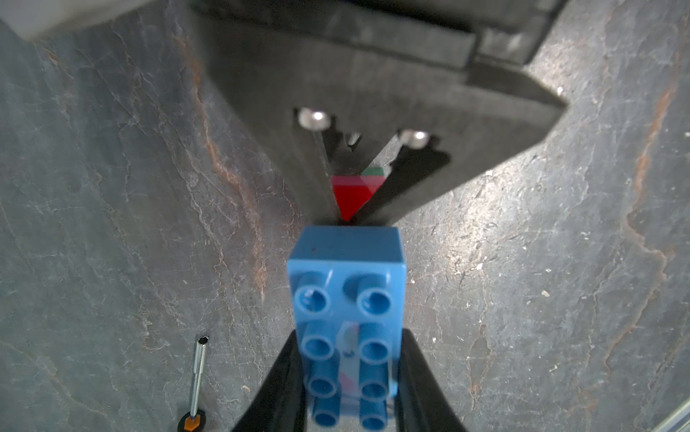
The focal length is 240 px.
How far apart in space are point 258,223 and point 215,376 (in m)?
0.17

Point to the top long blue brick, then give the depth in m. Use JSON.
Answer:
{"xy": [347, 257], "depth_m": 0.065}

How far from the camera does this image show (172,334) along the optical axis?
0.22 meters

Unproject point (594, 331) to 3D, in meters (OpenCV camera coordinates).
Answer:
(0.189, 0.087, 0.185)

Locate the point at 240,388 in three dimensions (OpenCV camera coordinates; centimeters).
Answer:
(-10.7, 16.4, 23.7)

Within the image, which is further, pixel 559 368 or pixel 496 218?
pixel 559 368

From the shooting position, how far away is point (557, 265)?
16.9cm

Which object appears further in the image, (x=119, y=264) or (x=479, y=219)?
(x=119, y=264)

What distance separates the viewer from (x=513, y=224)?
161mm

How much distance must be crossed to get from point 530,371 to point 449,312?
0.09 m

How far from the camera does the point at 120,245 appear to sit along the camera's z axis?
0.19m

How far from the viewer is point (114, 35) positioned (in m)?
0.14

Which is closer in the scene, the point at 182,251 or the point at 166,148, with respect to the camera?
the point at 166,148

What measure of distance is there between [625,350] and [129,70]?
39.8 centimetres

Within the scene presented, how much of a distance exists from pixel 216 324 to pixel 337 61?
234mm

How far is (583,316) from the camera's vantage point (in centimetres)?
18.2

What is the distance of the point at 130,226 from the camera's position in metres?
0.18

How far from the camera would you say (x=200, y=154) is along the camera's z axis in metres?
0.16
